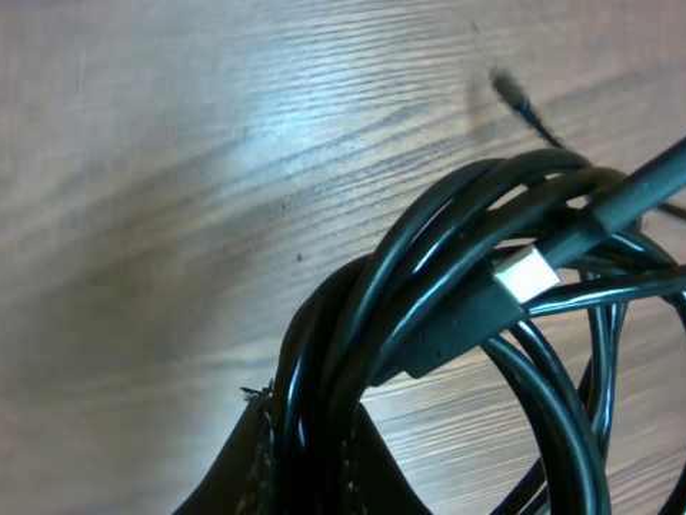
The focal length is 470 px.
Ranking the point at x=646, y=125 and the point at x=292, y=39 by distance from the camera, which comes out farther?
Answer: The point at x=646, y=125
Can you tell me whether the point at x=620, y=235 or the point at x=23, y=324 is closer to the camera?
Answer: The point at x=620, y=235
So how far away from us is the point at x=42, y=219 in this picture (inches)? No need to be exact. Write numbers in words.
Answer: Nine inches
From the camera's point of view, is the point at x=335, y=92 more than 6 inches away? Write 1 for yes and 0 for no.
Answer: 1
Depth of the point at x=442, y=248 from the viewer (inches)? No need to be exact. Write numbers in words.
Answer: Three inches
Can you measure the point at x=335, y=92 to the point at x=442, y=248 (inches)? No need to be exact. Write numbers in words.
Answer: Eight inches
